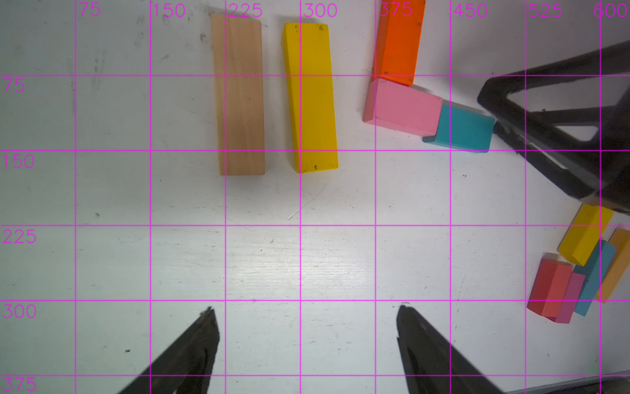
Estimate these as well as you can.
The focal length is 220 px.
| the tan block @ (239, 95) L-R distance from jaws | Left 4.6 centimetres. |
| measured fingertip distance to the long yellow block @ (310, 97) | 12.4 centimetres. |
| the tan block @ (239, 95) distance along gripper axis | 8.8 centimetres. |
